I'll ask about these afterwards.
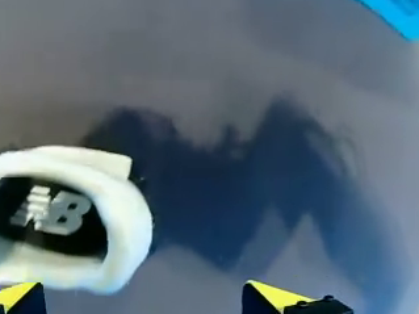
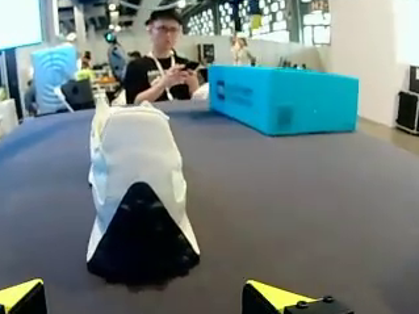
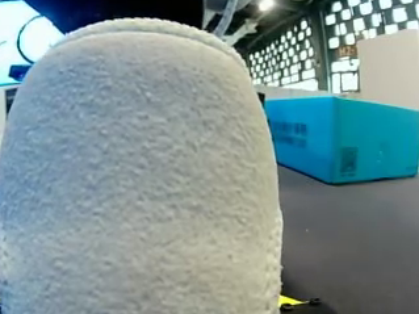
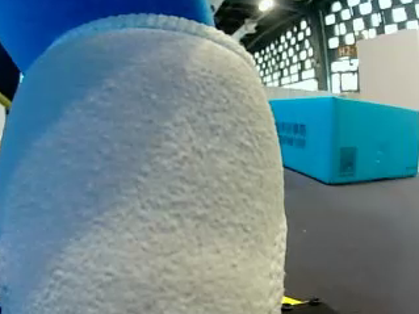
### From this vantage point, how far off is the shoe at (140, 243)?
0.043 meters.

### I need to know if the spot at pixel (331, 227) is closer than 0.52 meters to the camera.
Yes.

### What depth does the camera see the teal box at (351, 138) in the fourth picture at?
Close to 0.427 meters.

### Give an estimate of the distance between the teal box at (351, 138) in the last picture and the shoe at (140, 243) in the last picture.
Just about 0.463 meters.

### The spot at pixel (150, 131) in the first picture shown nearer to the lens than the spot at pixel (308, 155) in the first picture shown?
Yes.

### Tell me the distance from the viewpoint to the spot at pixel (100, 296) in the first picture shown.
Around 0.219 meters.

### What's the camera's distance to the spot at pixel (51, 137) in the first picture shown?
That's 0.198 meters.

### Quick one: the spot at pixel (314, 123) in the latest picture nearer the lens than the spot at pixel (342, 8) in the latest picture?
Yes.

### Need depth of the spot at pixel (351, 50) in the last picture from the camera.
I'd estimate 5.275 meters.

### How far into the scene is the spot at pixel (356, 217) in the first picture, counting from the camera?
The spot at pixel (356, 217) in the first picture sits about 0.328 meters away.

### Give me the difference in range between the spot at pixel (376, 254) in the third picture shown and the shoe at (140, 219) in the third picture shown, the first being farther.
Estimated 0.160 meters.

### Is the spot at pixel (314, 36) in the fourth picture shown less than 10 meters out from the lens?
Yes.

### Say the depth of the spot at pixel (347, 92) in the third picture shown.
That's 5.575 meters.

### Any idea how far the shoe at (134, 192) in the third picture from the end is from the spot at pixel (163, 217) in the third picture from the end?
Somewhere around 0.026 meters.

